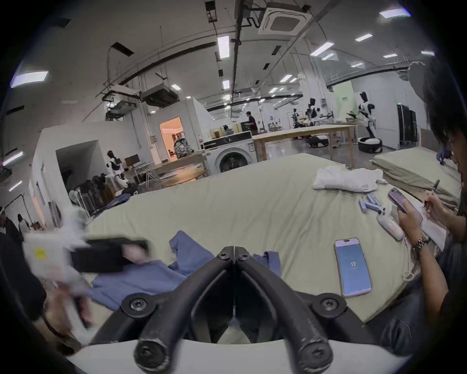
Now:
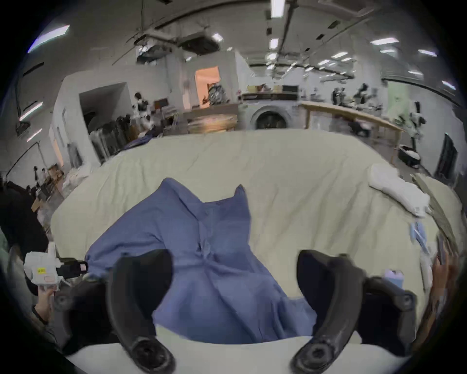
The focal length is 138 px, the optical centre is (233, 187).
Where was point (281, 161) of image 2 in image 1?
[238, 194]
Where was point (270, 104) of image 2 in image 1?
[228, 147]
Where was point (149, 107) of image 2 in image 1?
[122, 164]
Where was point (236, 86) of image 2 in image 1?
[199, 132]
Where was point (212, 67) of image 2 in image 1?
[174, 118]
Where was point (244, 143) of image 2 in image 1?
[209, 187]
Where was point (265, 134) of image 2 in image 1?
[227, 175]
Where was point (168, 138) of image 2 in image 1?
[146, 193]
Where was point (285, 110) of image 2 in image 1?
[243, 149]
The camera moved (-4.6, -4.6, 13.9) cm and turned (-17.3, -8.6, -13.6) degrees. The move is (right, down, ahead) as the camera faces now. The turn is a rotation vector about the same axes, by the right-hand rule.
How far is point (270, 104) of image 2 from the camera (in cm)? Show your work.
Same point in image 1: (228, 147)
Lens distortion: too large to triangulate
Depth ≈ 121.5 cm
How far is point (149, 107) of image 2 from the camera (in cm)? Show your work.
Same point in image 1: (122, 164)
Lens distortion: too large to triangulate
Depth ≈ 304.1 cm
